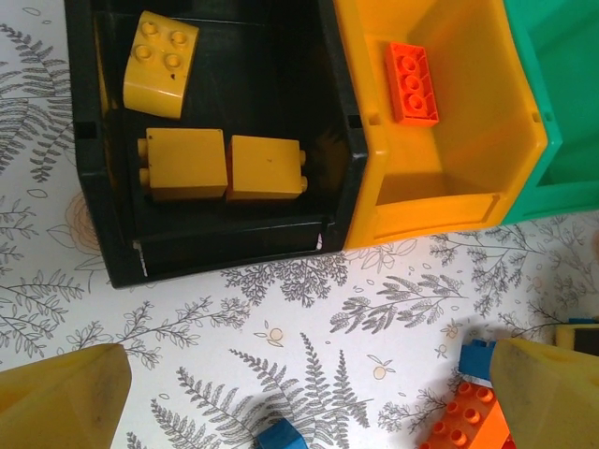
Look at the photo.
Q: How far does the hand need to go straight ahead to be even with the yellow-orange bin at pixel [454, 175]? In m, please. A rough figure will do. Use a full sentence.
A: Depth-wise, along the approach, the yellow-orange bin at pixel [454, 175] lies in front of the fingers by 0.19 m.
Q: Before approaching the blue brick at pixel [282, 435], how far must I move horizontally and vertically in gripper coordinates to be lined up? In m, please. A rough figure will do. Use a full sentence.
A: Aligning the claw with the blue brick at pixel [282, 435] in the end effector's frame takes 0.01 m left and 0.11 m down.
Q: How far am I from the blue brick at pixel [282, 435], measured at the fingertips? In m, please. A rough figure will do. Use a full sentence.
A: The gap from the gripper tips to the blue brick at pixel [282, 435] is around 0.12 m.
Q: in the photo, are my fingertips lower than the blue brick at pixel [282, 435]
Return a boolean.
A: False.
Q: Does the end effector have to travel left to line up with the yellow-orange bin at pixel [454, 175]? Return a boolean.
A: false
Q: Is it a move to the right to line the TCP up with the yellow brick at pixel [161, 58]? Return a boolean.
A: false
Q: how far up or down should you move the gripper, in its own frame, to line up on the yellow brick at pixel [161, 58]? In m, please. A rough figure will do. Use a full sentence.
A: The up/down move of the end effector in its own frame that lines it up with the yellow brick at pixel [161, 58] is 0.07 m up.
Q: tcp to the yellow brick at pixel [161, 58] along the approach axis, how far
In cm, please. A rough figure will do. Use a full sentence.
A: Counting only the direction the gripper points, the yellow brick at pixel [161, 58] is ahead of the jaw tips by 16 cm.
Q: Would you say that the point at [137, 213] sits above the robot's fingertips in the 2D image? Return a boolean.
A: True.
